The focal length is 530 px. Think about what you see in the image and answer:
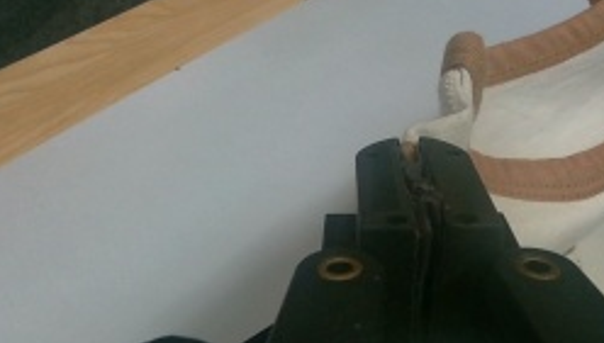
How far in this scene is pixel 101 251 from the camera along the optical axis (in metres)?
0.252

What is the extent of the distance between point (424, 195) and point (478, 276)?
0.018 metres

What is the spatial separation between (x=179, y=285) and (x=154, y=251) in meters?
0.022

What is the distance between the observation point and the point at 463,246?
78 mm

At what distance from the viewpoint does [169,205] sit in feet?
0.875

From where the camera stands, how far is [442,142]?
0.113 metres

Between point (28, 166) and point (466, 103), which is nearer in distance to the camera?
point (466, 103)

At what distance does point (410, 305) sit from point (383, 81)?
0.818 feet

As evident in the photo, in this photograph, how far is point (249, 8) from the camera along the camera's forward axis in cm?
40.0

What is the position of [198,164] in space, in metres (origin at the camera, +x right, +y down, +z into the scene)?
(-0.053, -0.004, 0.281)

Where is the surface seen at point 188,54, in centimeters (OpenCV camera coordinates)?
(-7.6, -8.0, 36.9)

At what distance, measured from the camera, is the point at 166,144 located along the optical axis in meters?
0.291

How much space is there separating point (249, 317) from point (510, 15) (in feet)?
0.891

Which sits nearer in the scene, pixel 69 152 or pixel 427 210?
pixel 427 210

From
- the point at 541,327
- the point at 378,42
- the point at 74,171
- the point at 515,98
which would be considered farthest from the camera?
the point at 378,42

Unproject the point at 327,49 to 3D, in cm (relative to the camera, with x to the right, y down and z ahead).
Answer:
(1.7, -7.8, 33.7)

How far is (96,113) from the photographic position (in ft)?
1.104

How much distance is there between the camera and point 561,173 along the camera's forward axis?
123 millimetres

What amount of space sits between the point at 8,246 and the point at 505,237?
24.3cm

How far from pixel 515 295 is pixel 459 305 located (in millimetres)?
15

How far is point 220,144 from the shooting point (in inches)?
11.37

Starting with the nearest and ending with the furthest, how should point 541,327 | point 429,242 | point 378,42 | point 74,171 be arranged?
point 541,327
point 429,242
point 74,171
point 378,42

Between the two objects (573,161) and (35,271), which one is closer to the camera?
(573,161)
